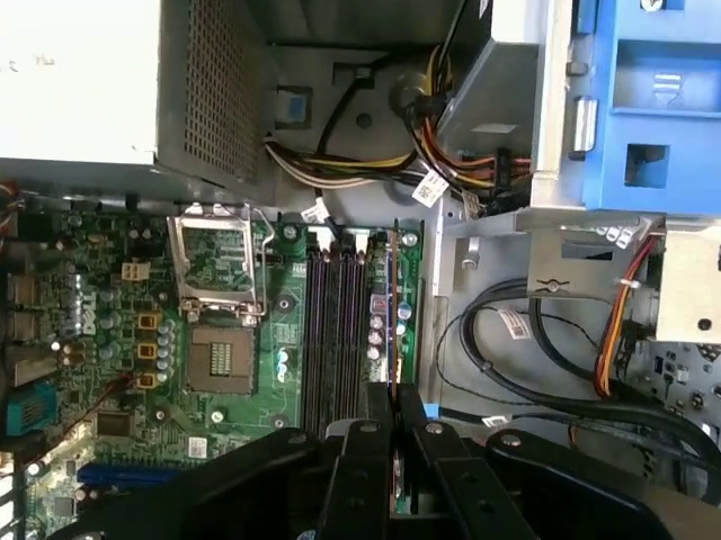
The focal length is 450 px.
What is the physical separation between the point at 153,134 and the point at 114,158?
13 millimetres

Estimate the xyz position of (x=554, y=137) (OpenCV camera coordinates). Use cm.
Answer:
(5.1, -3.6, 11.6)

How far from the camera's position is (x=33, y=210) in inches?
10.08

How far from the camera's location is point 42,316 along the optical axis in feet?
0.90

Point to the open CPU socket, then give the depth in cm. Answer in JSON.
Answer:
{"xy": [220, 343], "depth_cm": 27.1}

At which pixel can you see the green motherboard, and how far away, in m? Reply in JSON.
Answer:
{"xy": [125, 372], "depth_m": 0.273}

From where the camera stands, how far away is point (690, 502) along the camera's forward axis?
0.08m

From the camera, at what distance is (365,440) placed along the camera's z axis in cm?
11.0

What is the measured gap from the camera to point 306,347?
0.27 metres

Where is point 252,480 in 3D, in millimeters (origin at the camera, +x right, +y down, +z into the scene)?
(-23, 43, 93)

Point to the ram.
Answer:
[389,321]

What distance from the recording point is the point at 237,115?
197mm

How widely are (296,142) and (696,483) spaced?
0.920 ft

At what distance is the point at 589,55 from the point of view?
0.380ft

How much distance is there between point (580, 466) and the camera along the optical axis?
9.6cm

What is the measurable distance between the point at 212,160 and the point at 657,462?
0.29 meters

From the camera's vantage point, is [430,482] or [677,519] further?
[430,482]

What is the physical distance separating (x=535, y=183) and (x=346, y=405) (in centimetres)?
18.8

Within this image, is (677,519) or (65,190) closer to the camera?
(677,519)

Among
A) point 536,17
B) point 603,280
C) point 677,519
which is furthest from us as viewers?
point 603,280
